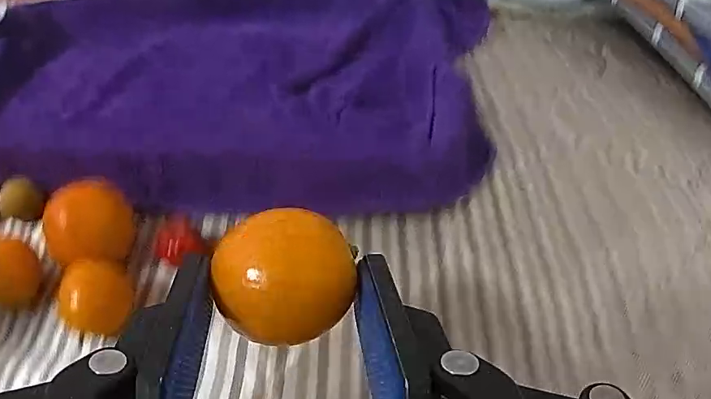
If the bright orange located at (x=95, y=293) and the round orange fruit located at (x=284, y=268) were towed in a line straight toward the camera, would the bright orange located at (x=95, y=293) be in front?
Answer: no
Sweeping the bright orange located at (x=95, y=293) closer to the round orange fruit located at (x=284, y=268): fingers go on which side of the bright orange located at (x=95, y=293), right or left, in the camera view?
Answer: left
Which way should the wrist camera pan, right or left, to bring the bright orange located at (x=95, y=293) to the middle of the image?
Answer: left
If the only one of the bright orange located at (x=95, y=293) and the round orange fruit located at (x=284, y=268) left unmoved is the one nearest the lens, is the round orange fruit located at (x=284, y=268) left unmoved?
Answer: yes
